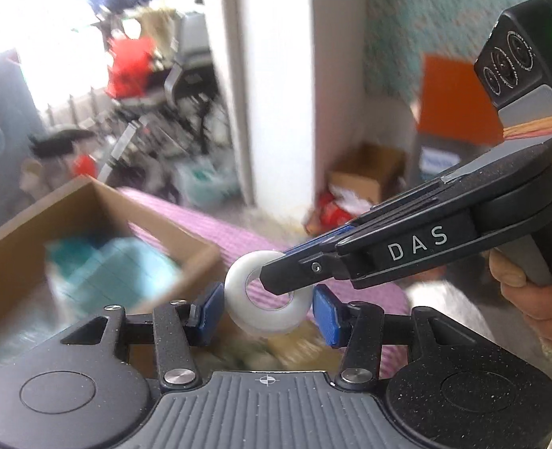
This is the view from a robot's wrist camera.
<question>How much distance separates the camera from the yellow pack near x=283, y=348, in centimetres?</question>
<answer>~26.1 centimetres</answer>
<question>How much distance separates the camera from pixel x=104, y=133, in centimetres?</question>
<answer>~120.8 centimetres</answer>
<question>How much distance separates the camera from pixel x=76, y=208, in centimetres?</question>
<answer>~35.4 centimetres</answer>
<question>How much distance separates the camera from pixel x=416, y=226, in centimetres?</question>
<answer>~9.6 centimetres</answer>
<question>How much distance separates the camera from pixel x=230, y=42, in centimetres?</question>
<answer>~85.6 centimetres</answer>
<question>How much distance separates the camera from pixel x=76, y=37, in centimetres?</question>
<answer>~113.8 centimetres</answer>
